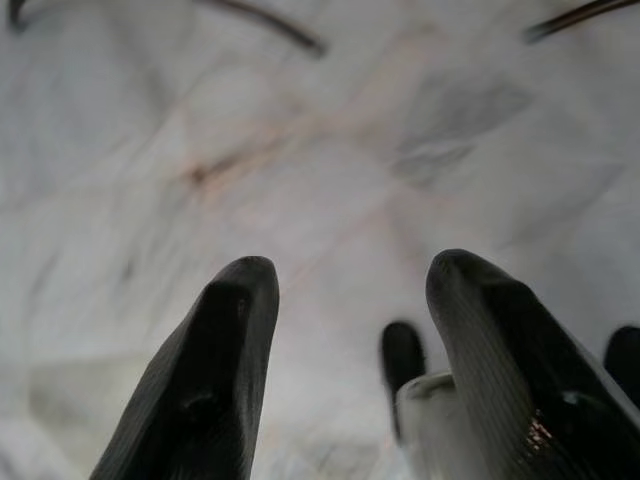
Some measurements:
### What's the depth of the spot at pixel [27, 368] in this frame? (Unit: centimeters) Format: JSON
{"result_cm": 78.3}

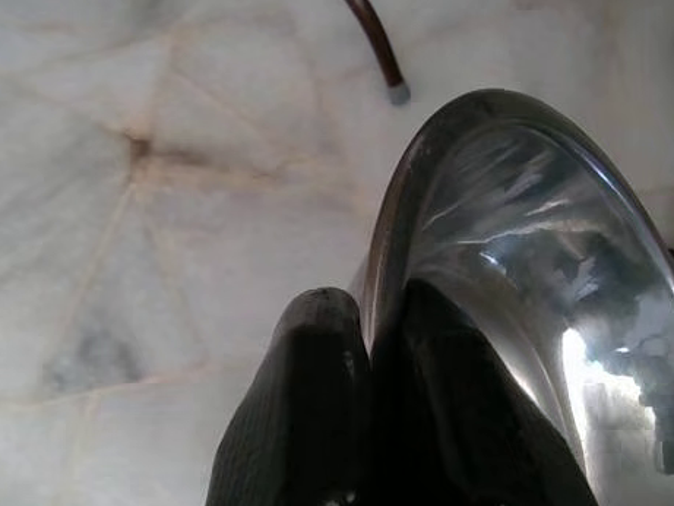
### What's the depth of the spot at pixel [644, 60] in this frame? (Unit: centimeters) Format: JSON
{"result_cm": 84.0}

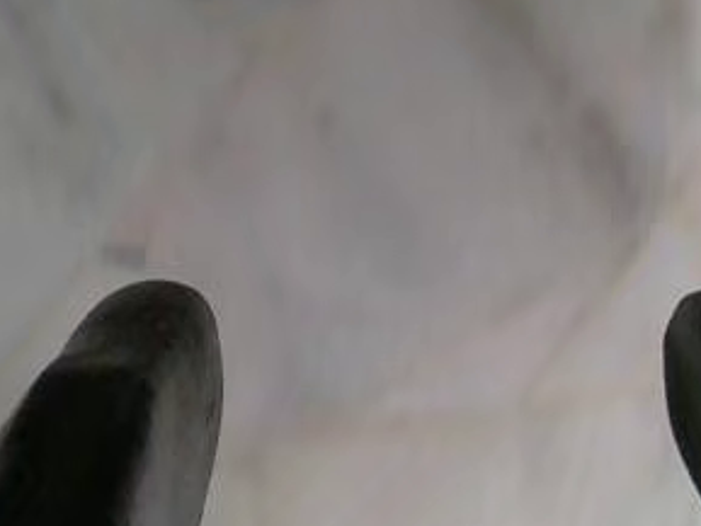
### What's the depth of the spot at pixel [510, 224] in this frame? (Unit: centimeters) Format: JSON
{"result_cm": 74.6}

